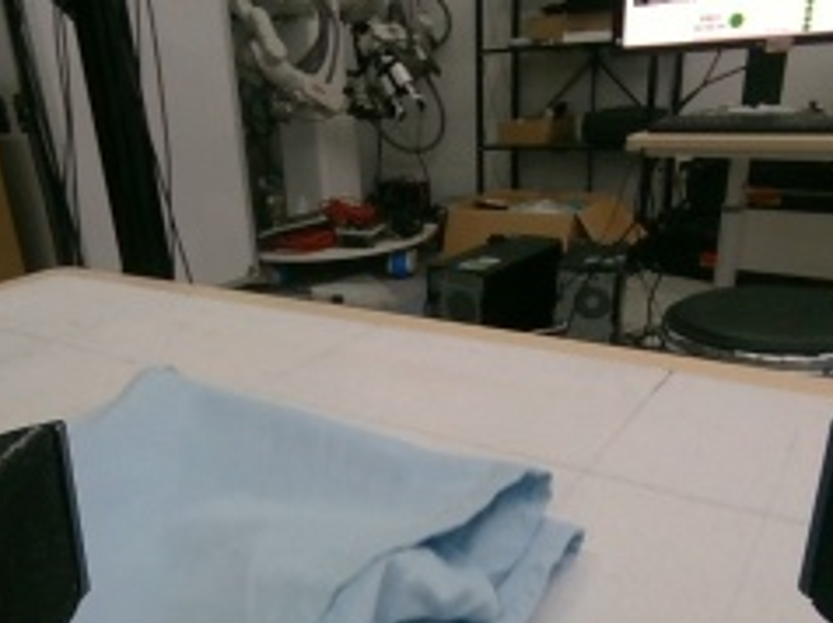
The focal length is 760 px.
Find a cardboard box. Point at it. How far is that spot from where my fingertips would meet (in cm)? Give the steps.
Where the fingertips would meet: at (421, 463), depth ~ 11.2 cm
Cardboard box: at (568, 218), depth ~ 257.8 cm
Ahead = object depth - fingertip depth = 257.8 - 11.2 = 246.6 cm
Right of the fingertips ~ 69.6 cm
Down from the fingertips ~ -68.4 cm
Straight-line distance = sqrt(ahead**2 + right**2 + down**2) = sqrt(246.6**2 + 69.6**2 + (-68.4)**2) = 265.2 cm
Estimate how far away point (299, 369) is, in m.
0.476
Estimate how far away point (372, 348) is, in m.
0.501
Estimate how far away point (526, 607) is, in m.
0.242
